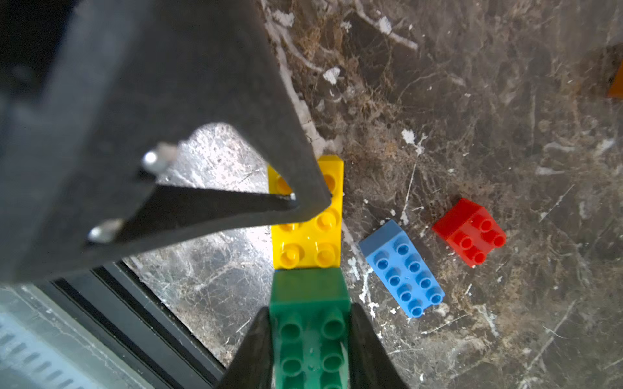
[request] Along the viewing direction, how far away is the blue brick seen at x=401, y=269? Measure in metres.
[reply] 0.154 m
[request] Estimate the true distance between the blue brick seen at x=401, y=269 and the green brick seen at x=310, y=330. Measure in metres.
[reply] 0.094 m
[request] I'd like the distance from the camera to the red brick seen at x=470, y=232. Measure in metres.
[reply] 0.150 m
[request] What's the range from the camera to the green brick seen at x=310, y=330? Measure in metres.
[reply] 0.085 m
